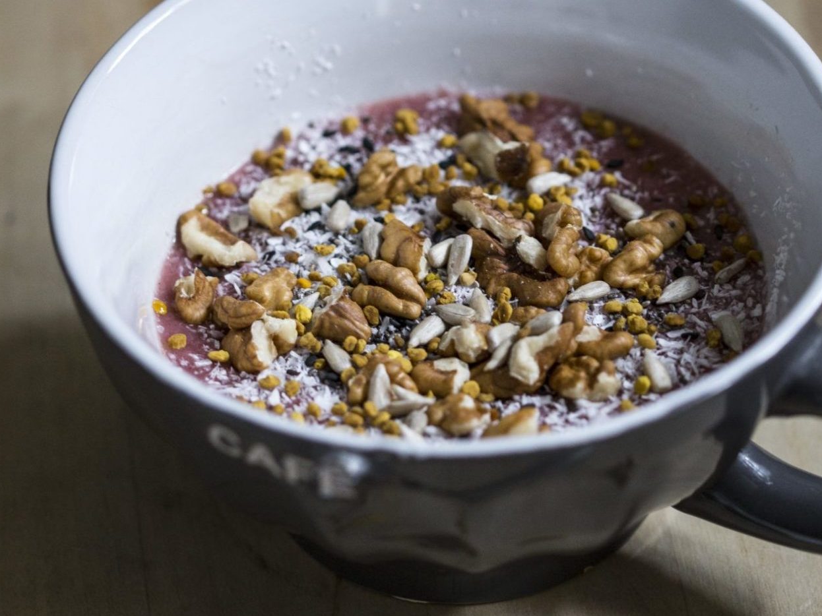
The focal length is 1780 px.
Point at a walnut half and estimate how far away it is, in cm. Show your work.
Pixel: (212, 241)
Endpoints: (178, 223), (251, 261)
Size in the image = sqrt((251 - 178)**2 + (261 - 223)**2) = 82 px
Actual size ~ 1.4 cm
Distance from the camera = focal length * actual size / size in the image = 1780 * 1.4 / 82 = 30.4 cm
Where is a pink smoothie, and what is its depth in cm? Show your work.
Pixel: (558, 138)
Endpoints: (164, 264), (744, 231)
Size in the image = sqrt((744 - 164)**2 + (264 - 231)**2) = 581 px
Actual size ~ 10.0 cm
Distance from the camera = focal length * actual size / size in the image = 1780 * 10.0 / 581 = 30.6 cm
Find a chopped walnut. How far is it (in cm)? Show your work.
Pixel: (527, 363)
Endpoints: (484, 392), (572, 332)
Size in the image = sqrt((572 - 484)**2 + (392 - 332)**2) = 107 px
Actual size ~ 1.6 cm
Distance from the camera = focal length * actual size / size in the image = 1780 * 1.6 / 107 = 26.6 cm
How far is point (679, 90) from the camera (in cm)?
31.3
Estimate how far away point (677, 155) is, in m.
0.317
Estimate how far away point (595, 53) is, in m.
0.319
